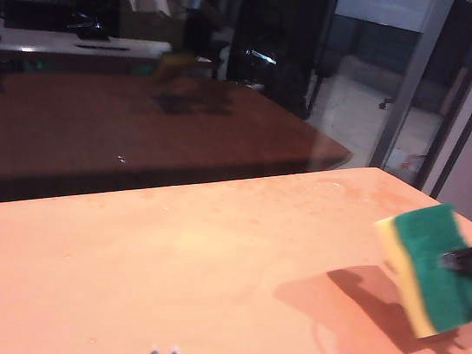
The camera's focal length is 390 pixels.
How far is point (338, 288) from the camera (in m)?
0.409
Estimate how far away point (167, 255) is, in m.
0.414
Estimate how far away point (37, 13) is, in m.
1.024
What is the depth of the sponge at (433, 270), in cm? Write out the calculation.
True size ≈ 9.9 cm
Opposite edges: (414, 210), (452, 330)
Size in pixels = √((452 − 414)² + (330 − 210)²) = 126 px
Distance from the camera = focal length × true size ÷ size in pixels = 390 × 9.9 ÷ 126 = 30.6 cm
